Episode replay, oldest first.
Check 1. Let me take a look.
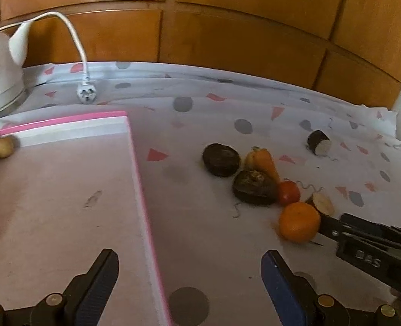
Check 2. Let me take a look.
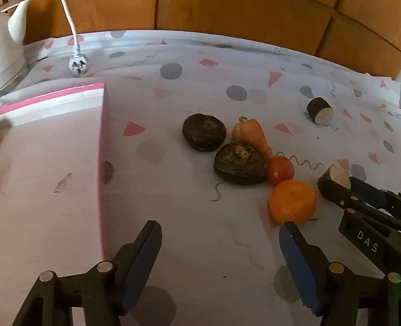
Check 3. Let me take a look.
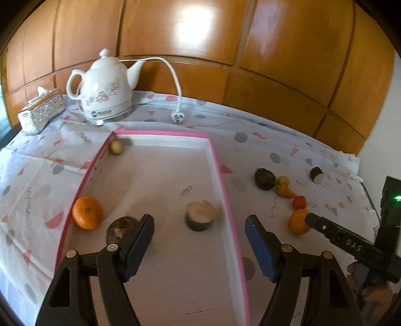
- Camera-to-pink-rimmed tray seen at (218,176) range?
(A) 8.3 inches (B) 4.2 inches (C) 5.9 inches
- A
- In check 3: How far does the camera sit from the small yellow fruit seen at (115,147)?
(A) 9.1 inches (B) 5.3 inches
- A
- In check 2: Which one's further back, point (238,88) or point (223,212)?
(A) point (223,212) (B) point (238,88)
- B
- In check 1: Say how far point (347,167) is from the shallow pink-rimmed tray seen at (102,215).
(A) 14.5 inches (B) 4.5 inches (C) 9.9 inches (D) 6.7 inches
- A
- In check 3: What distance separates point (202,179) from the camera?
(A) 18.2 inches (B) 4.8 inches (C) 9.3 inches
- C
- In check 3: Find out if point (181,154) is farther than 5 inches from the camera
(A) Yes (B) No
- A
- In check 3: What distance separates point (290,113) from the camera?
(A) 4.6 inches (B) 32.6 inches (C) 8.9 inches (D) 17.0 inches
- D
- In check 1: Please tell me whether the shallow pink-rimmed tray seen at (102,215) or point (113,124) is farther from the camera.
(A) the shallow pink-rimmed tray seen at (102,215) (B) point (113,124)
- B
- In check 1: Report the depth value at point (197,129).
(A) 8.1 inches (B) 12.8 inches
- B
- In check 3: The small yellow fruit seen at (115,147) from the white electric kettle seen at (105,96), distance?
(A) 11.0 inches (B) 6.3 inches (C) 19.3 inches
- B
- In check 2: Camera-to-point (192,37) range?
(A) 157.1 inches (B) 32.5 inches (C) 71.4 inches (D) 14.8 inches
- D
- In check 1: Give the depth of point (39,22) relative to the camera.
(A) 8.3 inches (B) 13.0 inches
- B
